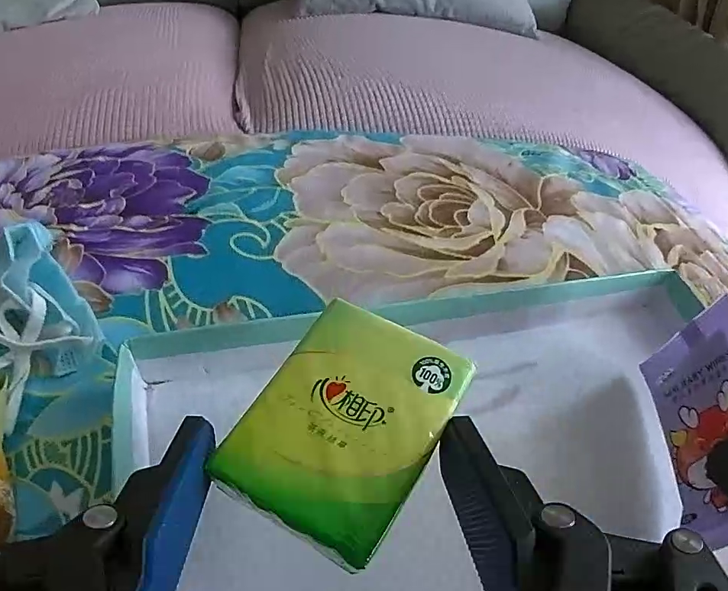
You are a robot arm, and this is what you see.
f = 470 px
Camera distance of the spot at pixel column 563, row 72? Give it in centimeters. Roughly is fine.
56

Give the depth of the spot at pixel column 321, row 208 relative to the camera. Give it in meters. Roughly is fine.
0.27

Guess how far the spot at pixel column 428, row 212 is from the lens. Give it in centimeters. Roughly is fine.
28

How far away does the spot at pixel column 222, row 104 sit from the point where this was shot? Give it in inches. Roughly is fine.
17

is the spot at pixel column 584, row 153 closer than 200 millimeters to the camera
No

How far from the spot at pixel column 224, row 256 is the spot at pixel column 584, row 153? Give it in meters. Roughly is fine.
0.35

